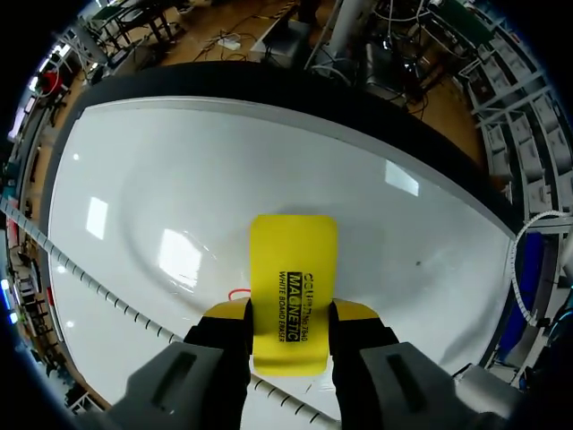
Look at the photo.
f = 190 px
**depth from camera for the point at 430,288
Give it in centimeters.**
14.2 cm

**How far is the point at 430,288 located from the point at 272,165? Give it in centimeters.**
18.9 cm

**is the point at 274,119 further away than 6 cm from cam
Reply YES or NO.**
YES

**Give me the depth of the point at 272,165. Give it in centimeters.**
13.7 cm

**Report the depth value at the point at 310,134. Give it in centimeters.**
14.1 cm

**The point at 155,246 and the point at 347,126: which is further from the camera?**
the point at 347,126

**how far away is the point at 235,264 from the camera in this shot
Give it in centimeters.**
13.0 cm

